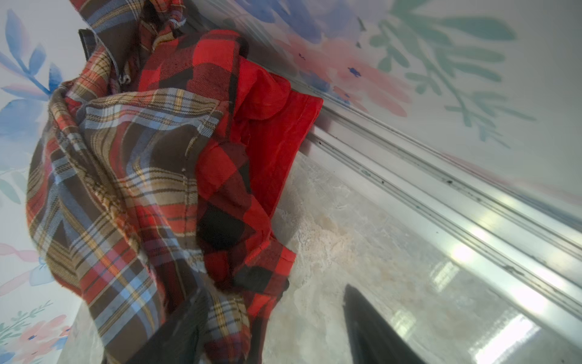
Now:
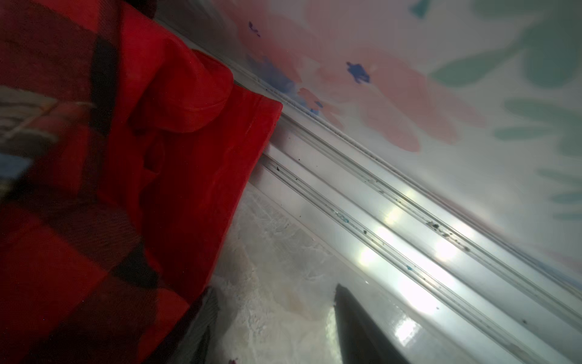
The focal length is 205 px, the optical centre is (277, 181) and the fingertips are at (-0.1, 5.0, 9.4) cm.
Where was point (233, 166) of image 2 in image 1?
[291, 141]
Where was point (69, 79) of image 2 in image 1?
[223, 92]
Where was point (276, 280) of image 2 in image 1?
[316, 209]
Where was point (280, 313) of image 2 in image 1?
[318, 230]
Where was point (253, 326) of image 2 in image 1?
[301, 240]
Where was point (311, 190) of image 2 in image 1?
[343, 155]
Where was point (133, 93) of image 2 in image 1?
[240, 99]
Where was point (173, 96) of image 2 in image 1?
[258, 99]
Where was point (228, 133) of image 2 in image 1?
[288, 121]
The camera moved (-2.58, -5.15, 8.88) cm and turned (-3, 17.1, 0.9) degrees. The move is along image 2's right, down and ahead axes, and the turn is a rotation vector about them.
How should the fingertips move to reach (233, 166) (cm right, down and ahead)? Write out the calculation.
Match in image 1: (291, 141)
Lens distortion: small
Without the rotation = (291, 141) rotated by (3, -17.1, -0.9) degrees = (228, 129)
Parallax in y = 129 - 166 = -37 px
Pixels from centre = 129 - 181 = -52 px
Depth = (focal length * move down - pixels from centre * move ahead) / parallax = (205 * (-5.15) - (-52) * 8.88) / (-37) = (-1055.75 - (-461.76)) / (-37) = -593.99 / (-37) = 16.1 cm
Right of the camera = (x - centre x) * depth / focal length = (233 - 277) * 16.1 / 205 = -3.5 cm
Down from the camera = (y - centre y) * depth / focal length = (166 - 181) * 16.1 / 205 = -1.2 cm
Offset = (right, down, depth) - fingertips = (-3.5, -1.2, 16.1) - (-0.1, 5.0, 9.4) = (-3.4, -6.2, 6.7) cm
Would closing now pinch that exact spot? no
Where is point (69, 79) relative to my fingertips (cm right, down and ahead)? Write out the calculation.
Match in image 1: (223, 92)
Lens distortion: small
Without the rotation = (223, 92) rotated by (3, -17.1, -0.9) degrees = (145, 67)
Parallax in x = 145 - 69 = 76 px
Pixels from centre = 145 - 277 = -132 px
Depth = (focal length * move right - pixels from centre * move ahead) / parallax = (205 * (-2.58) - (-132) * 8.88) / 76 = (-528.9 - (-1172.16)) / 76 = 643.26 / 76 = 8.5 cm
Right of the camera ~ -8.7 cm
Down from the camera ~ -4.0 cm
Offset = (right, down, depth) - fingertips = (-8.7, -4.0, 8.5) - (-0.1, 5.0, 9.4) = (-8.6, -9.0, -0.9) cm
Would closing now pinch that exact spot? no
